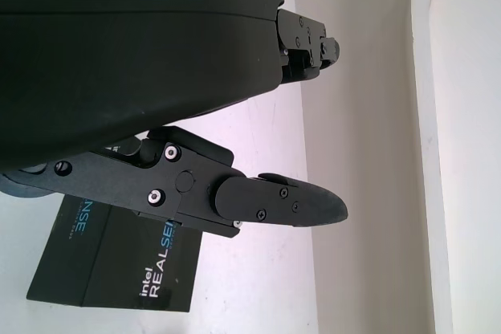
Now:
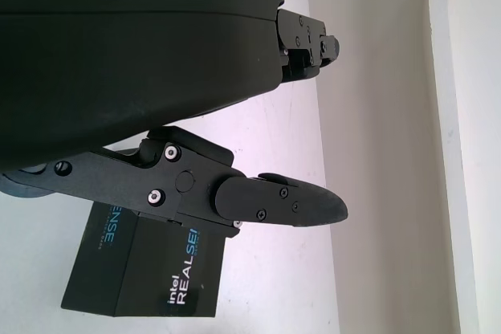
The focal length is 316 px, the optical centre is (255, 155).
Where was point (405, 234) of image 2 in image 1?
[384, 238]
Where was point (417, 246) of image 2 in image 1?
[395, 250]
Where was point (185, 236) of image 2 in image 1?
[160, 228]
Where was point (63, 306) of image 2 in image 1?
[28, 296]
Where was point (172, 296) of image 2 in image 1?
[144, 289]
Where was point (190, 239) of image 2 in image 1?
[165, 232]
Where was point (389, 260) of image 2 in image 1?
[368, 263]
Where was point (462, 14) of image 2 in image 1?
[444, 25]
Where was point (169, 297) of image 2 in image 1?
[142, 289]
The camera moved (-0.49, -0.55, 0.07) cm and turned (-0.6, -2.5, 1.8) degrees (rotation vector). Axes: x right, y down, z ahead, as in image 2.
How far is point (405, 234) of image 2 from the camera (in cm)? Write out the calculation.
In image 1: (384, 238)
Lens distortion: small
With the camera's turn undone = (384, 238) rotated by (0.6, 2.5, -1.8) degrees = (403, 232)
Disparity in x = 403 - 405 = -2 px, too small to triangulate
Depth by eye ~ 52.2 cm
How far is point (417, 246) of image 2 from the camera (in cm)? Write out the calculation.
In image 1: (395, 250)
Lens distortion: small
With the camera's turn undone = (395, 250) rotated by (0.6, 2.5, -1.8) degrees = (414, 244)
Disparity in x = 414 - 417 = -3 px, too small to triangulate
Depth by eye ~ 51.3 cm
